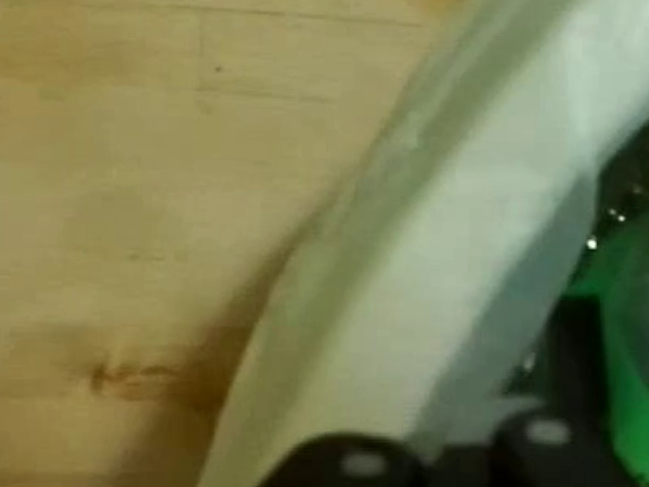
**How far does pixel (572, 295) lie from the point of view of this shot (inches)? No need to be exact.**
6 inches

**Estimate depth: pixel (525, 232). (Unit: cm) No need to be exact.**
14 centimeters

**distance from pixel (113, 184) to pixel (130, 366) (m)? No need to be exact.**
0.05 meters

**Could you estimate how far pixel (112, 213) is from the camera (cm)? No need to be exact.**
36 centimeters

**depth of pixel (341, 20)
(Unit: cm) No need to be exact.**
35 centimeters

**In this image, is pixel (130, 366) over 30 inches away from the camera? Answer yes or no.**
No

